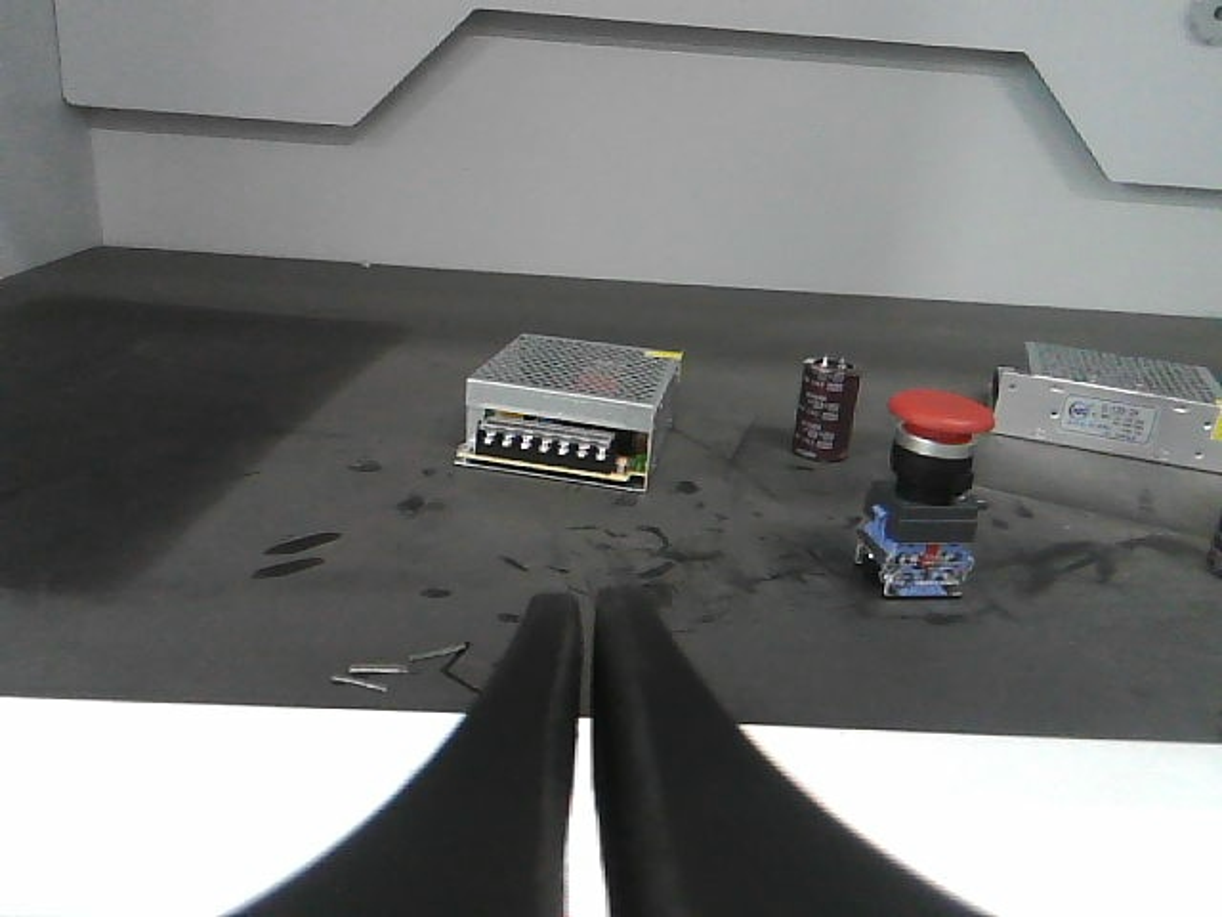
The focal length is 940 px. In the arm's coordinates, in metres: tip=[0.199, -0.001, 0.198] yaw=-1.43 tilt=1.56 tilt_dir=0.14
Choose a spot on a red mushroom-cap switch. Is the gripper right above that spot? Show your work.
Red mushroom-cap switch: pixel (936, 415)
Spot straight below the gripper: below the picture
Gap right in the picture ≈ 0.138 m
Gap up in the picture ≈ 0.227 m
Picture right, in the arm's axes = (cos(yaw), sin(yaw)) = (cos(-1.43), sin(-1.43)) = (0.140, -0.990)
Picture up, in the arm's axes = (-sin(yaw), cos(yaw)) = (0.990, 0.140)
Move = gap right × picture right + gap up × picture up = 0.138 × (0.140, -0.990) + 0.227 × (0.990, 0.140) = (0.244, -0.105) m
New position = tip + move = (0.199, -0.001) + (0.244, -0.105) = (0.443, -0.106) m
Length of the move = √(0.244² + (-0.105)²) = 0.266 m
Lined up (within 0.02 m)? 0.266 ≥ 0.02, so no
